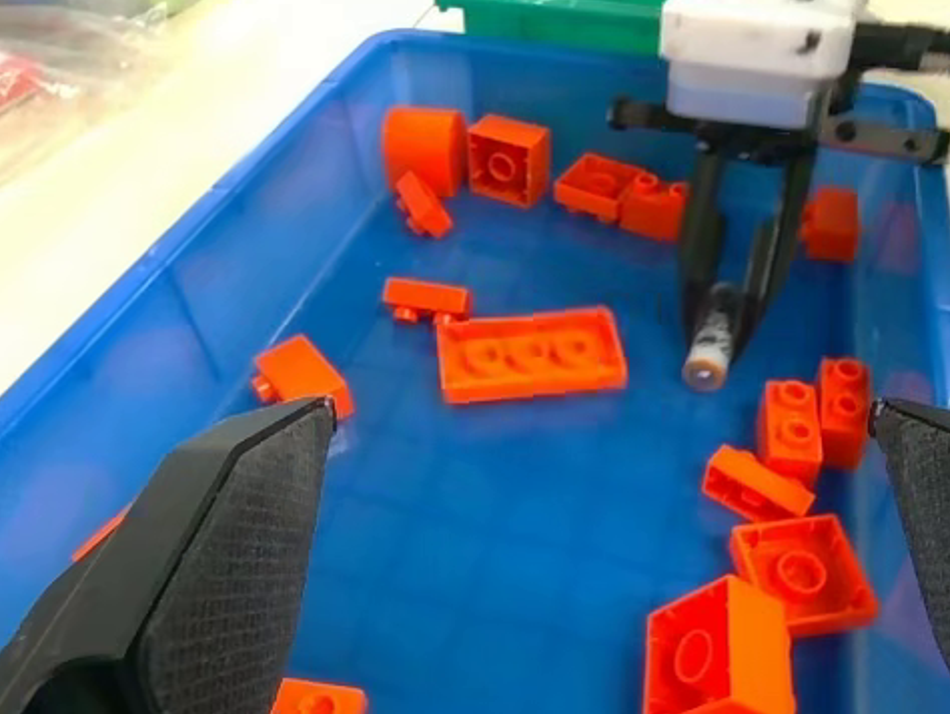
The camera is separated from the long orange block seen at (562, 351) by 27 centimeters.
